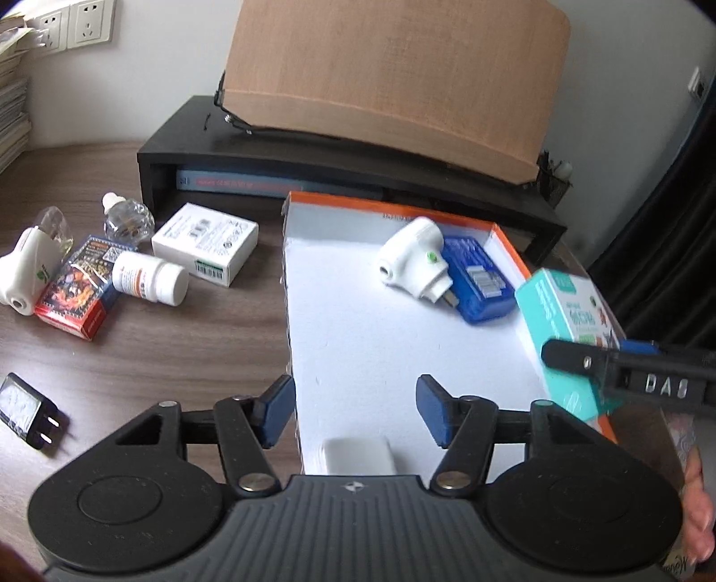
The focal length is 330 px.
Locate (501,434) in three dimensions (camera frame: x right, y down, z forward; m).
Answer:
(0.044, 0.039, 0.090)

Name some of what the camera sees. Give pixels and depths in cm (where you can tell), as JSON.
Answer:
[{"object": "black charger", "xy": [29, 408]}, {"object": "clear bottle", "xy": [127, 217]}, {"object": "pill bottle", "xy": [150, 277], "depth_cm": 20.3}, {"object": "tray", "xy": [358, 340], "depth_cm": 25.2}, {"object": "blue case", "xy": [480, 280], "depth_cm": 28.9}, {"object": "white box", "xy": [205, 244], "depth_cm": 24.2}]

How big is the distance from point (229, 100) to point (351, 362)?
263mm

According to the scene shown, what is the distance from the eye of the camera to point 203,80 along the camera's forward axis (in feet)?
1.138

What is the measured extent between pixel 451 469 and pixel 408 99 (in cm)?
35.0

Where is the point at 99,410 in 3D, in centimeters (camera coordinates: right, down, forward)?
(-16.4, 6.6, 15.9)

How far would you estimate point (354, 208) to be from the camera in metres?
0.296

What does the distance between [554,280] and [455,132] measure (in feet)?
0.764

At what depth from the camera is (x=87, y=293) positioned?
0.613 feet

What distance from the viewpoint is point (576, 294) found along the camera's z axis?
0.189 m

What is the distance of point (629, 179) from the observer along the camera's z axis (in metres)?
0.555

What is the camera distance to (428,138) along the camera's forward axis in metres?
0.319

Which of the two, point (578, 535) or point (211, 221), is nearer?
point (578, 535)

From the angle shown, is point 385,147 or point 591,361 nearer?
point 591,361

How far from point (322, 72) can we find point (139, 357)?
0.984ft

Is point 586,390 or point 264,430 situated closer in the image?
point 264,430

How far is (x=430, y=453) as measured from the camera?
0.204 meters

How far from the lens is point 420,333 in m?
0.272
